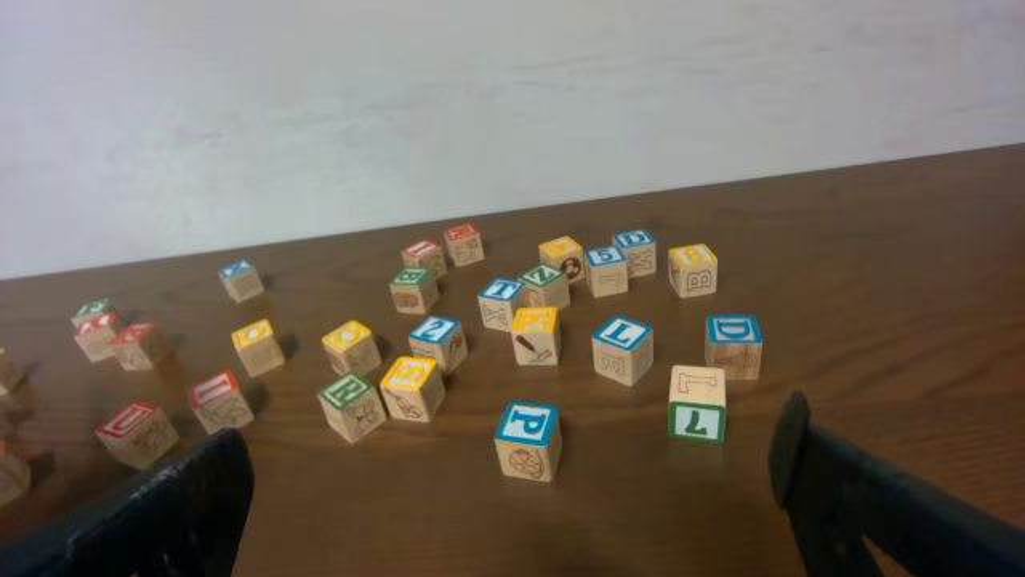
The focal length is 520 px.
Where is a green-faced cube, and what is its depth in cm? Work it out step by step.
Pixel: (349, 399)
Opposite edges: (336, 382), (369, 431)
Span in the image = √((369 − 336)² + (431 − 382)²) = 59 px
Real span ≈ 3.9 cm
Distance from the camera = focal length × real span ÷ span in the image = 520 × 3.9 ÷ 59 = 34.4 cm
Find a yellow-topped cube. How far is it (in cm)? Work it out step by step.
Pixel: (535, 326)
Opposite edges: (535, 308), (535, 364)
Span in the image = 364 − 308 = 56 px
Real span ≈ 4.0 cm
Distance from the camera = focal length × real span ÷ span in the image = 520 × 4.0 ÷ 56 = 37.1 cm
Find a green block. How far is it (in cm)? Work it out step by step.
Pixel: (695, 419)
Opposite edges: (670, 422), (724, 422)
Span in the image = 724 − 670 = 54 px
Real span ≈ 2.9 cm
Distance from the camera = focal length × real span ÷ span in the image = 520 × 2.9 ÷ 54 = 27.9 cm
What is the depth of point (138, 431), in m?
0.339
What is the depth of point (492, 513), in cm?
27.9
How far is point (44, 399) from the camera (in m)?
0.438
